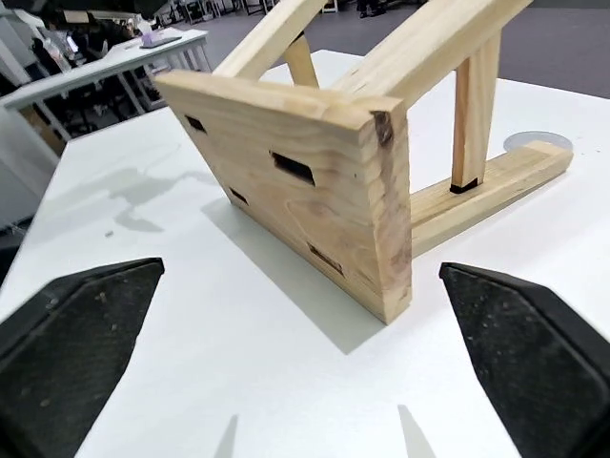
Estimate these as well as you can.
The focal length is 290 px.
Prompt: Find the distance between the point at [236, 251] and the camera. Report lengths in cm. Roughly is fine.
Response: 27 cm

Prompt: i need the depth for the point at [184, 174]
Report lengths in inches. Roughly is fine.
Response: 17 in

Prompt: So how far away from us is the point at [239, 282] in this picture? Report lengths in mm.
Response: 245 mm

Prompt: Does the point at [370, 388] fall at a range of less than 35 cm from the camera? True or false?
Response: true

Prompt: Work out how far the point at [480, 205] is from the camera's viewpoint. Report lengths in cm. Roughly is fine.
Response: 23 cm

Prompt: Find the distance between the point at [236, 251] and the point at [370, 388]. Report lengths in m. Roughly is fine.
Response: 0.17 m

